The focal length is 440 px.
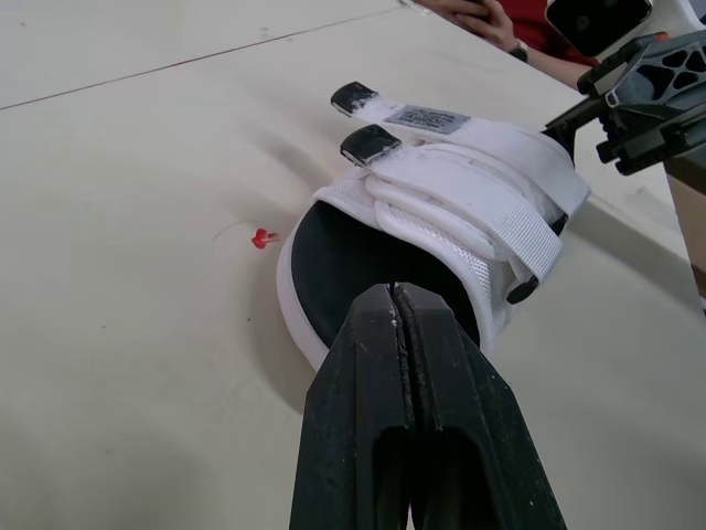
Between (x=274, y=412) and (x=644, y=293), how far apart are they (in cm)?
25.5

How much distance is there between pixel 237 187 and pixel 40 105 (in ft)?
0.340

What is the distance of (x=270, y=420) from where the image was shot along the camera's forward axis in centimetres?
14.2

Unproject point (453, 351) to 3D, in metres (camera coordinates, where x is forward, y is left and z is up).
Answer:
(0.068, -0.016, -0.013)

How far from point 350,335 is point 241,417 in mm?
84

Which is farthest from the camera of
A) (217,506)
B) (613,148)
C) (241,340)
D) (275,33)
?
(275,33)

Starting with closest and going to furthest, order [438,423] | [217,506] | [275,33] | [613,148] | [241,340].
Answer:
[438,423] → [217,506] → [241,340] → [613,148] → [275,33]

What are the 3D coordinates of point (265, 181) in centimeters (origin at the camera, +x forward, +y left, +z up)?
(22.5, 4.5, 4.4)

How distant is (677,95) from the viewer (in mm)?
189

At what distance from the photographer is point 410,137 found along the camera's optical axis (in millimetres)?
178

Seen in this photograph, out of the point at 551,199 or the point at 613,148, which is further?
the point at 613,148

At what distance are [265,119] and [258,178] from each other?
60mm

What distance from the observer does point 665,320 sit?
26.3 centimetres

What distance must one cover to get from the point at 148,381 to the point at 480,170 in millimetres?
136

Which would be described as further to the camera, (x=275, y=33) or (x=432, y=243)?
(x=275, y=33)

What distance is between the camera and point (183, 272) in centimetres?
17.0

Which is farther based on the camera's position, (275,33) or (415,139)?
(275,33)

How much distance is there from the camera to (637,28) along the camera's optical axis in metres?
0.216

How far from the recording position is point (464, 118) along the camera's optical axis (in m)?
0.181

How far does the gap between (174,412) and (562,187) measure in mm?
157

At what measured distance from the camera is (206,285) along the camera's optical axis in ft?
0.557

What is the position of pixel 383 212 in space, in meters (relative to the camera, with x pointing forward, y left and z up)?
(0.151, -0.011, 0.019)

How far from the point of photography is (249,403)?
0.470 ft
